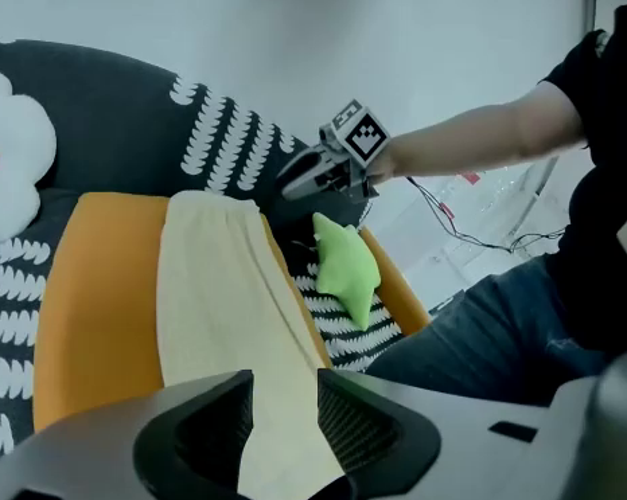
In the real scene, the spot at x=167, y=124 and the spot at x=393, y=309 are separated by 0.846 metres, point to point.
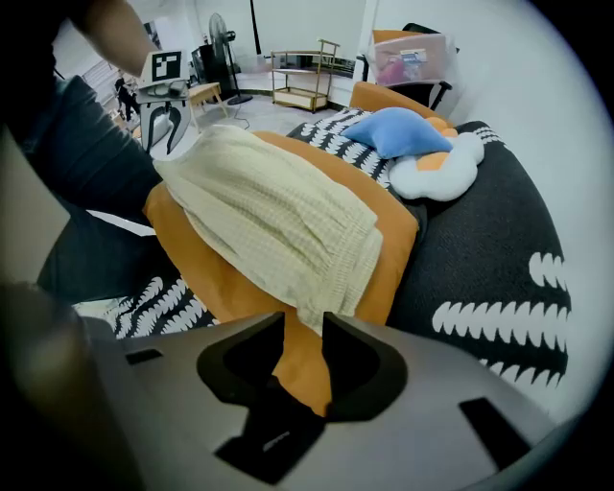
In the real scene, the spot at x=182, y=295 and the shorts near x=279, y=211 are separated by 0.283 metres, point to point.
